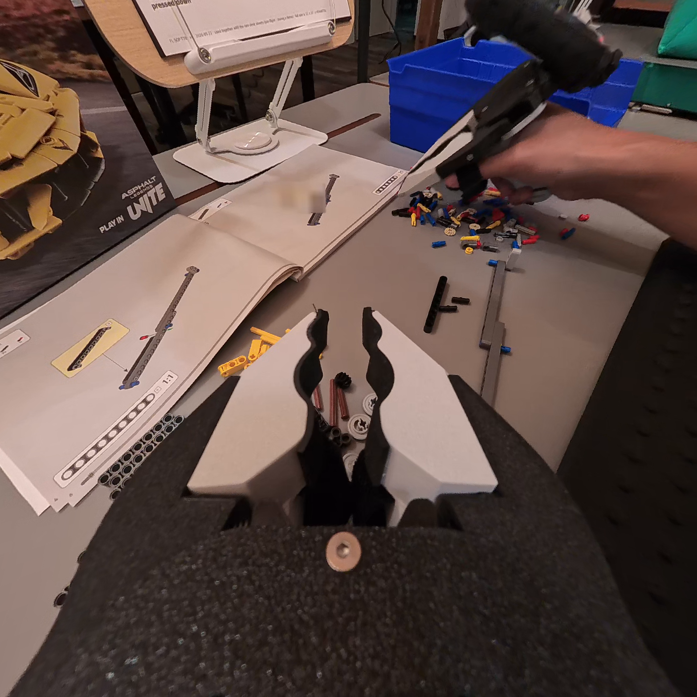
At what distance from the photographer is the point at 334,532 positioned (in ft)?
0.171

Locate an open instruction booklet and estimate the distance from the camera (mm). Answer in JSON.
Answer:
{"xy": [233, 245], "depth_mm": 312}

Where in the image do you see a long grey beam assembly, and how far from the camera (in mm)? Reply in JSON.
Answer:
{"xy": [490, 324], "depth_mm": 257}

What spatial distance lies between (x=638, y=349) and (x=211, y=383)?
33.8cm

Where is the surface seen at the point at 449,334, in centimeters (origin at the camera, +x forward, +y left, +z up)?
(26.1, -9.0, 1.3)

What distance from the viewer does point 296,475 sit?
6.9 centimetres

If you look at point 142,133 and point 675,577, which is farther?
point 142,133

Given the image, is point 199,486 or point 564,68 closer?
point 199,486

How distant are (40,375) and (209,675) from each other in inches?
12.15

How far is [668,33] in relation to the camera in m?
0.799

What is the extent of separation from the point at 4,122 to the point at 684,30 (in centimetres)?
144.4

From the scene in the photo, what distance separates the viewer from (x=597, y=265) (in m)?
0.310

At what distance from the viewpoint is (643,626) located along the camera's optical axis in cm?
13.4

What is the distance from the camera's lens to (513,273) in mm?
306

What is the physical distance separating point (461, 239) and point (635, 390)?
0.696ft

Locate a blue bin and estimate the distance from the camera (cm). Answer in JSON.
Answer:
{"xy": [445, 102], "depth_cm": 40.6}

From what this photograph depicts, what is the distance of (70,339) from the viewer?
26.0 centimetres

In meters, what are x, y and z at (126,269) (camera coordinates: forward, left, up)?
(0.307, 0.233, 0.083)

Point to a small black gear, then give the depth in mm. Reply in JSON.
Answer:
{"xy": [342, 380], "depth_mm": 222}

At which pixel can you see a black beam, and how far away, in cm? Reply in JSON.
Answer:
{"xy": [435, 305], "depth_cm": 27.1}

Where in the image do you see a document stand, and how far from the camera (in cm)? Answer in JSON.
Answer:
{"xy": [241, 151], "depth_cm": 47.2}

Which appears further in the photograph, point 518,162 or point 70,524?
point 518,162

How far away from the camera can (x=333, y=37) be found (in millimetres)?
412
